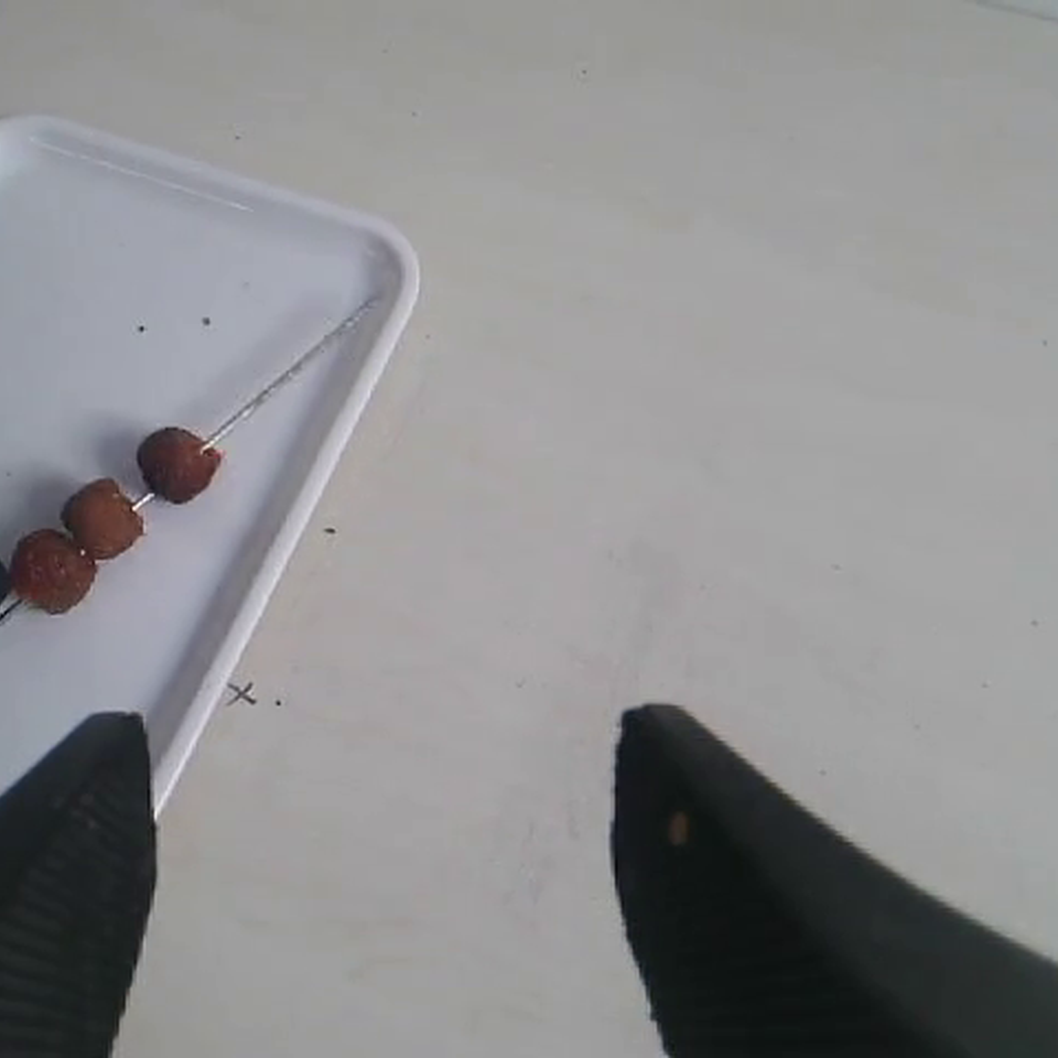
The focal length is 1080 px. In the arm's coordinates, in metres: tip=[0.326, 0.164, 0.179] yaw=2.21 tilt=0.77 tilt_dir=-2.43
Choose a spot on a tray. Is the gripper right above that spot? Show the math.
Tray: at (47, 232)
Spot straight below the gripper: (410, 897)
Error right in the picture ≈ -0.140 m
Error up in the picture ≈ 0.240 m
Picture right, in the arm's axes = (cos(yaw), sin(yaw)) = (cos(2.21), sin(2.21)) = (-0.597, 0.803)
Picture up, in the arm's axes = (-sin(yaw), cos(yaw)) = (-0.803, -0.597)
Move = error right × picture right + error up × picture up = -0.140 × (-0.597, 0.803) + 0.240 × (-0.803, -0.597) = (-0.109, -0.256) m
Target = tip + move = (0.326, 0.164) + (-0.109, -0.256) = (0.217, -0.092) m
Distance to move = √((-0.109)² + (-0.256)²) = 0.278 m
Lined up (within 0.02 m)? 0.278 ≥ 0.02, so no
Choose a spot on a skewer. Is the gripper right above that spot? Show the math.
Skewer: at (261, 400)
Spot straight below the gripper: (410, 897)
Error right in the picture ≈ -0.053 m
Error up in the picture ≈ 0.164 m
Picture right, in the arm's axes = (cos(yaw), sin(yaw)) = (cos(2.21), sin(2.21)) = (-0.597, 0.803)
Picture up, in the arm's axes = (-sin(yaw), cos(yaw)) = (-0.803, -0.597)
Move = error right × picture right + error up × picture up = -0.053 × (-0.597, 0.803) + 0.164 × (-0.803, -0.597) = (-0.100, -0.140) m
Target = tip + move = (0.326, 0.164) + (-0.100, -0.140) = (0.226, 0.024) m
Distance to move = √((-0.100)² + (-0.140)²) = 0.172 m
Lined up (within 0.02 m)? 0.172 ≥ 0.02, so no
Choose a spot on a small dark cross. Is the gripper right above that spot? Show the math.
Small dark cross: at (245, 693)
Spot straight below the gripper: (410, 897)
Error right in the picture ≈ -0.051 m
Error up in the picture ≈ 0.058 m
Picture right, in the arm's axes = (cos(yaw), sin(yaw)) = (cos(2.21), sin(2.21)) = (-0.597, 0.803)
Picture up, in the arm's axes = (-sin(yaw), cos(yaw)) = (-0.803, -0.597)
Move = error right × picture right + error up × picture up = -0.051 × (-0.597, 0.803) + 0.058 × (-0.803, -0.597) = (-0.016, -0.076) m
Target = tip + move = (0.326, 0.164) + (-0.016, -0.076) = (0.310, 0.088) m
Distance to move = √((-0.016)² + (-0.076)²) = 0.078 m
Lined up (within 0.02 m)? 0.078 ≥ 0.02, so no
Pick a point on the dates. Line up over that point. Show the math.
Dates: at (104, 519)
Spot straight below the gripper: (410, 897)
Error right in the picture ≈ -0.095 m
Error up in the picture ≈ 0.108 m
Picture right, in the arm's axes = (cos(yaw), sin(yaw)) = (cos(2.21), sin(2.21)) = (-0.597, 0.803)
Picture up, in the arm's axes = (-sin(yaw), cos(yaw)) = (-0.803, -0.597)
Move = error right × picture right + error up × picture up = -0.095 × (-0.597, 0.803) + 0.108 × (-0.803, -0.597) = (-0.030, -0.141) m
Target = tip + move = (0.326, 0.164) + (-0.030, -0.141) = (0.296, 0.023) m
Distance to move = √((-0.030)² + (-0.141)²) = 0.144 m
Lined up before the move (within 0.02 m)? 0.144 ≥ 0.02, so no
